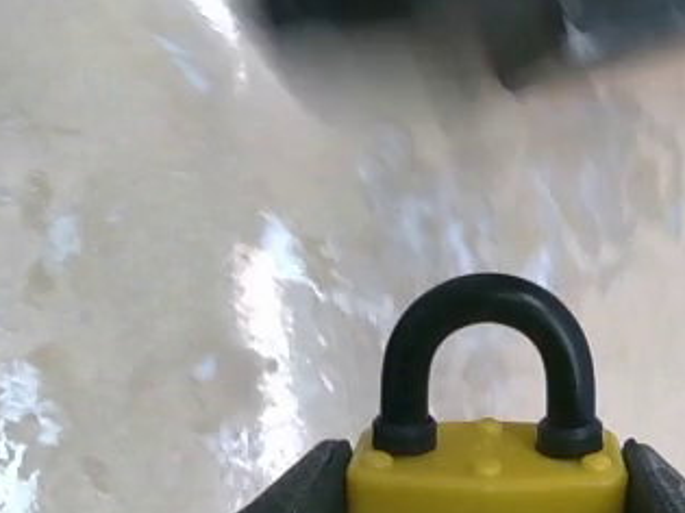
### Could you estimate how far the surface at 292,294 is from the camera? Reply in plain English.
Estimated at 0.312 m.

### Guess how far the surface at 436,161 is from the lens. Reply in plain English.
Roughly 0.329 m.

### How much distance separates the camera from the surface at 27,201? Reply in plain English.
Approximately 0.292 m.

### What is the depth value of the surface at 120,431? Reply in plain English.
The camera is 0.294 m from the surface at 120,431.

